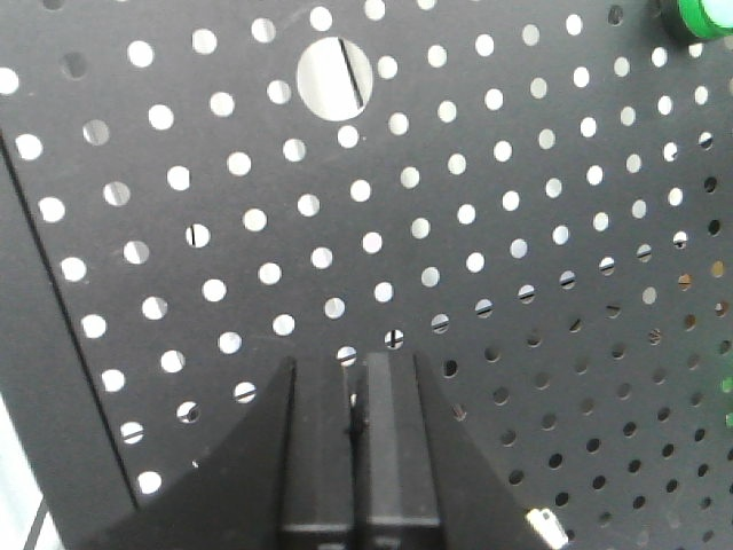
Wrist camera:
Say the depth of point <501, 320>. (Unit: cm) A rough figure will do.
=> 19 centimetres
Of point <617, 452> and point <409, 92>, which has the smaller depth?
=> point <409, 92>
Compute the norm of the vector from point <228, 54> to point <23, 274>. (Unit: cm) A rough figure will do.
=> 8 centimetres
depth from camera for point <228, 54>
(Unit: cm) A rough figure will do.
=> 16 centimetres
I'd like to know the distance between point <409, 92> and point <32, 170>. (Unit: cm) A rough figure will do.
=> 11 centimetres
Point <23, 274> is how far from the camera, in cm? A rough figure will do.
=> 15 centimetres
